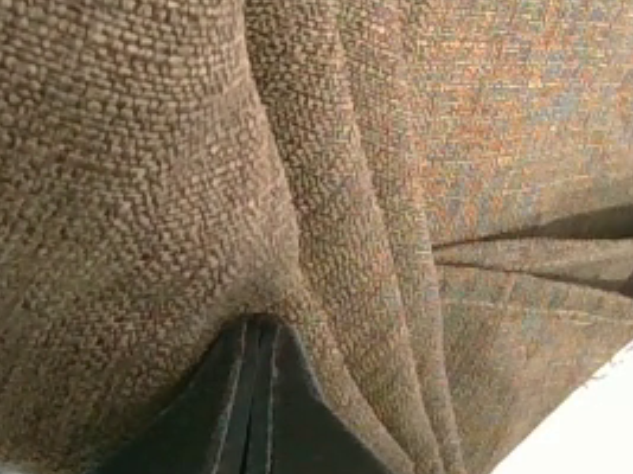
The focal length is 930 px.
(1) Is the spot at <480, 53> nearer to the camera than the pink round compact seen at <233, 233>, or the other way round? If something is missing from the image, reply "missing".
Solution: missing
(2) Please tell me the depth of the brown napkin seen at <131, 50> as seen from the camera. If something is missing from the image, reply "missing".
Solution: Around 8.8 centimetres.
